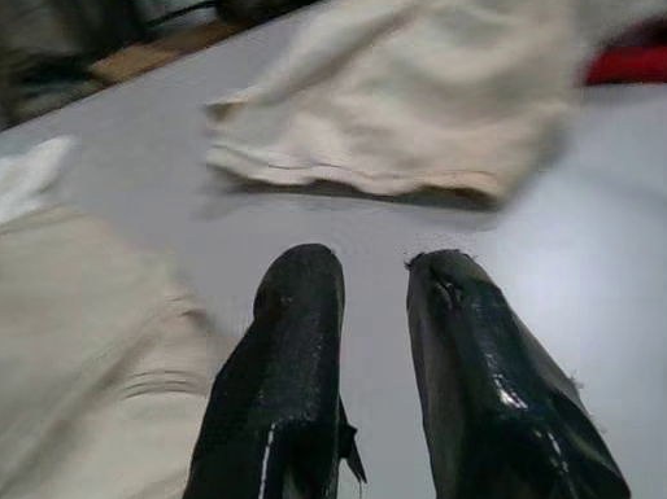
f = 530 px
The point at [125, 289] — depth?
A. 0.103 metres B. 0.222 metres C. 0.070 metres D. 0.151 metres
B
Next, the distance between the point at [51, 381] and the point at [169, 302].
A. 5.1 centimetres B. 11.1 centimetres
A
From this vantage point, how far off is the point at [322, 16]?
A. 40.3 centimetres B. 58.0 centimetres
A
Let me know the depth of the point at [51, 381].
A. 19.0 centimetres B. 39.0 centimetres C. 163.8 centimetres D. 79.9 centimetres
A
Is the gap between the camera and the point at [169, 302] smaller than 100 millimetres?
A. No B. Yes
A
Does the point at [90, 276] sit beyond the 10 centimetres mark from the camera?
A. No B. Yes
B
